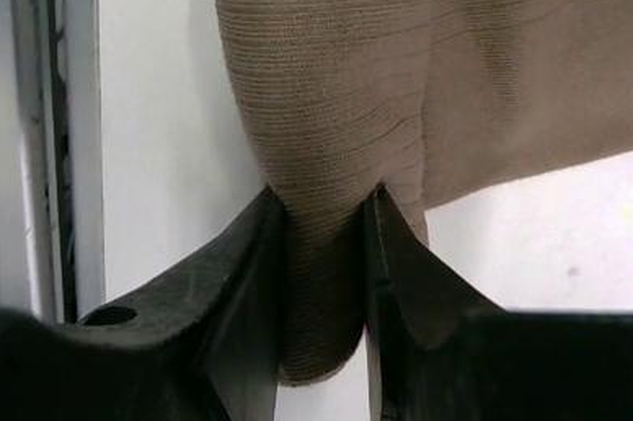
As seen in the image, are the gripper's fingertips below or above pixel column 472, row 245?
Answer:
above
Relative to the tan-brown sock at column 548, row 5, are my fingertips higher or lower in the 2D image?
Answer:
lower
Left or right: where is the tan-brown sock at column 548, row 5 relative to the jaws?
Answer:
right
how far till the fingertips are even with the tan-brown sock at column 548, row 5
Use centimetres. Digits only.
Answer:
3.4
